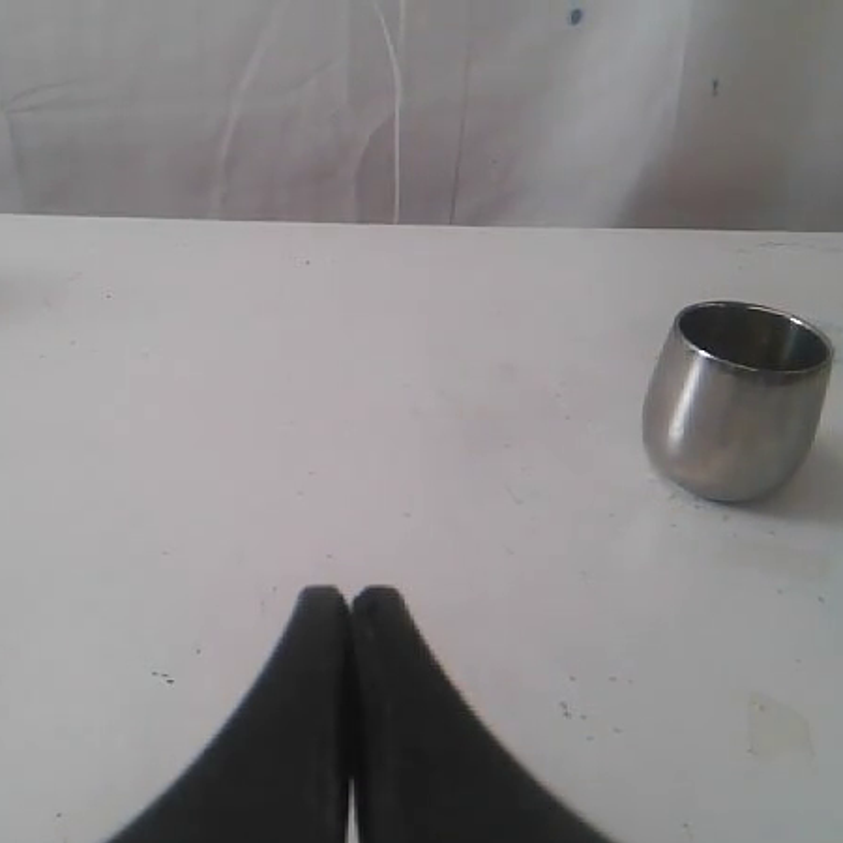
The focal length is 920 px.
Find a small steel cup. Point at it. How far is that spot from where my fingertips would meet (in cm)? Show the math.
Where the fingertips would meet: pixel (348, 654), depth ≈ 12.0 cm
Small steel cup: pixel (739, 398), depth ≈ 39.6 cm
Ahead = object depth − fingertip depth = 39.6 − 12.0 = 27.6 cm
Right of the fingertips ≈ 17.0 cm
Down from the fingertips ≈ -3.6 cm
Distance = √(ahead² + right² + down²) = √(27.6² + 17.0² + (-3.6)²) = 32.6 cm
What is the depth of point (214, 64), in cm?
73.1
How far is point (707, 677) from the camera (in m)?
0.337
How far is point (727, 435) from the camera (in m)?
0.405
